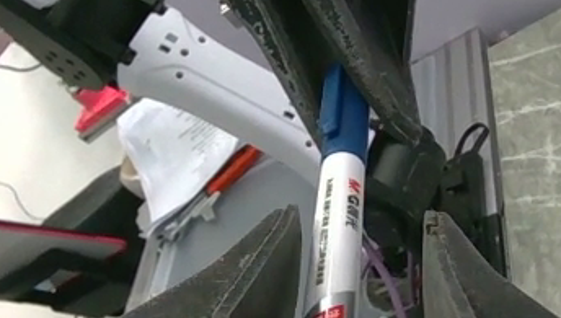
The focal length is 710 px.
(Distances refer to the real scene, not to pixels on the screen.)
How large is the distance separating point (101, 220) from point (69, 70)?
74.9 centimetres

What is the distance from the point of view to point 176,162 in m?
1.14

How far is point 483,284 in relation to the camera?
95 millimetres

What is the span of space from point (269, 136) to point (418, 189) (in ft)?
0.41

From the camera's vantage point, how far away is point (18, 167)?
10.023 ft

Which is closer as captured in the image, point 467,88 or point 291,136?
point 291,136

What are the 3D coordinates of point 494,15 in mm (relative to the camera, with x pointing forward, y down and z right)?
(789, -166, 248)

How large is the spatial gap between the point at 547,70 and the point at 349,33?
0.57 meters

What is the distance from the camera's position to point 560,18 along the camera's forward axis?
2.345 feet

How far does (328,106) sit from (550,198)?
463 millimetres

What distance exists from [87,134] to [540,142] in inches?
45.63

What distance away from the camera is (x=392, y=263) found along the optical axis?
0.61 meters

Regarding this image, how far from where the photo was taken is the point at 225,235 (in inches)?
37.58

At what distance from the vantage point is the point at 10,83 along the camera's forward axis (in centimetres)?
317.1

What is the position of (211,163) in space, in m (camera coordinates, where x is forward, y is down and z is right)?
(1.060, 0.006, -0.096)

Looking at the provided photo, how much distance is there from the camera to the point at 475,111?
2.374ft

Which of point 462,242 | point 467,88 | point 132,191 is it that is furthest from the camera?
point 132,191

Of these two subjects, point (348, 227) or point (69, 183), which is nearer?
point (348, 227)

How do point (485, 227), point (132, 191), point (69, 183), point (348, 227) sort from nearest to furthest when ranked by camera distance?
1. point (348, 227)
2. point (485, 227)
3. point (132, 191)
4. point (69, 183)

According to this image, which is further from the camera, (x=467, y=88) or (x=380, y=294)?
(x=467, y=88)

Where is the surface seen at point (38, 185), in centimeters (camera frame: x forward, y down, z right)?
(306.7, 10.3, -97.1)

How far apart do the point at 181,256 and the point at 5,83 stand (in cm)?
241.7

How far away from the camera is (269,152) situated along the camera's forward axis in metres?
0.57
